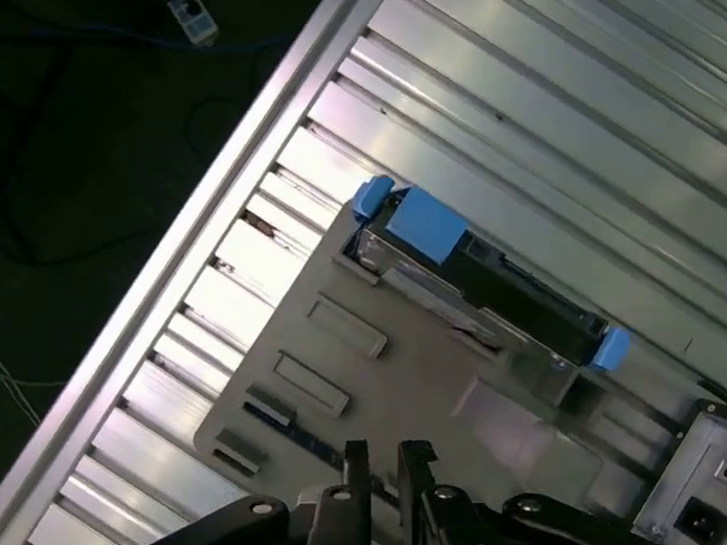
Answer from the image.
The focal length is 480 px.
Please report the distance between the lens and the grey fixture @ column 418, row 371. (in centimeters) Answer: 32.8 centimeters
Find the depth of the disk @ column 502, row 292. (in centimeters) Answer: 18.6 centimeters
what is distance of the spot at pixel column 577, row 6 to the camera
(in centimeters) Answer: 35.3 centimeters
